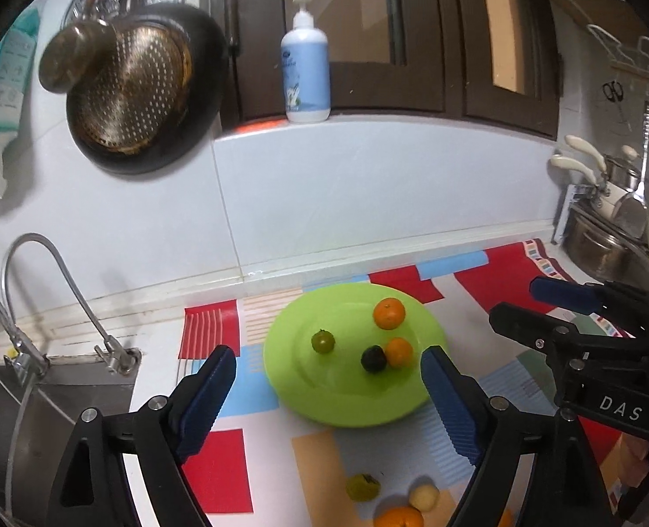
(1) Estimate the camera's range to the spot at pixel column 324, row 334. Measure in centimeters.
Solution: 30.6 centimeters
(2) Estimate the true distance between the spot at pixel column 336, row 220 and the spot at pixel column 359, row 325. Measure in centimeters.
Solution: 14.8 centimeters
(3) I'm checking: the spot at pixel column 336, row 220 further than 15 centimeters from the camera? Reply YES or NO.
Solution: YES
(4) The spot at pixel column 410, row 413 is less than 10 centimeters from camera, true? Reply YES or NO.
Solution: NO
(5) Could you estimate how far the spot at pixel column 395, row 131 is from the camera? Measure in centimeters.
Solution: 32.3 centimeters
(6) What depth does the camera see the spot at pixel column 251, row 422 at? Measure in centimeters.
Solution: 24.0 centimeters
